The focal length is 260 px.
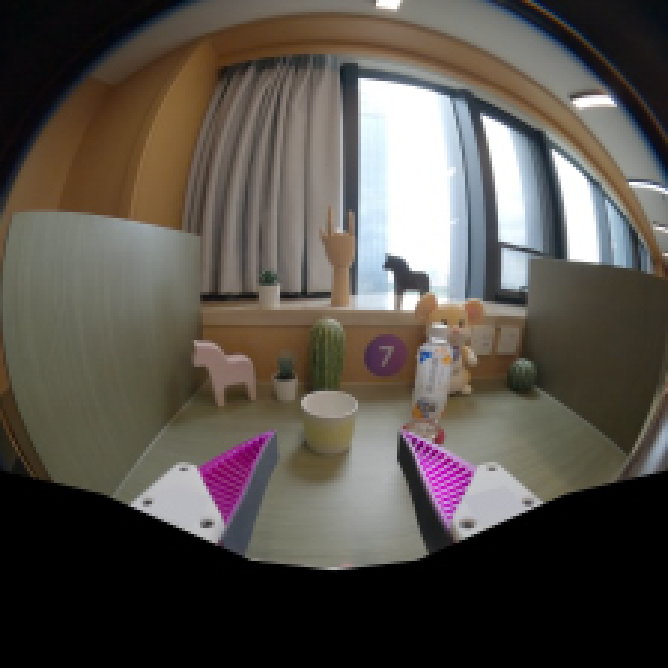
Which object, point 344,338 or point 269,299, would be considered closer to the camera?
point 344,338

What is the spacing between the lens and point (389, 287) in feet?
4.097

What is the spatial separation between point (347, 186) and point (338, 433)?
1046mm

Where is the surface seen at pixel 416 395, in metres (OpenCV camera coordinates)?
(0.142, 0.108, 0.434)

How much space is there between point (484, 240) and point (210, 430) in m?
1.411

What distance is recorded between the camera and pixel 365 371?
27.53 inches

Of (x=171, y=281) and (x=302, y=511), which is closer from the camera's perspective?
(x=302, y=511)

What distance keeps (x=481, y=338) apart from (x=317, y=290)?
1.900ft

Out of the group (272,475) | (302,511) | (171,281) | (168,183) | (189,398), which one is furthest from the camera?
(168,183)

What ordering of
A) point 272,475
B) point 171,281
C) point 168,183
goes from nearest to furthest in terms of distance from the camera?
point 272,475
point 171,281
point 168,183

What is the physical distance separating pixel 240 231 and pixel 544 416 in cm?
109.8

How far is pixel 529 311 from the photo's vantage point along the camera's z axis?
0.662 meters

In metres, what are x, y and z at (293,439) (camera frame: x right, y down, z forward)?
(-0.076, 0.198, 0.453)

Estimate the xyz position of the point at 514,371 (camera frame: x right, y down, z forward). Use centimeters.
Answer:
(52.0, 11.0, 61.9)

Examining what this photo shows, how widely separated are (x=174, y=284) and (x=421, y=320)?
60.4 centimetres

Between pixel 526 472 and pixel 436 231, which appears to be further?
pixel 436 231

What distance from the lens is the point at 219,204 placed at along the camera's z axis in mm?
800

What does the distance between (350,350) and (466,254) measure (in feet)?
3.380

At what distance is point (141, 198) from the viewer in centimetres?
57.8

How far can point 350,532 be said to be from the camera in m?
0.253

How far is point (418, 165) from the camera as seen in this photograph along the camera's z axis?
112.7 cm

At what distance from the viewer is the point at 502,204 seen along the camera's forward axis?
1151 millimetres

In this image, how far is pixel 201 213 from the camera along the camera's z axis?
865mm
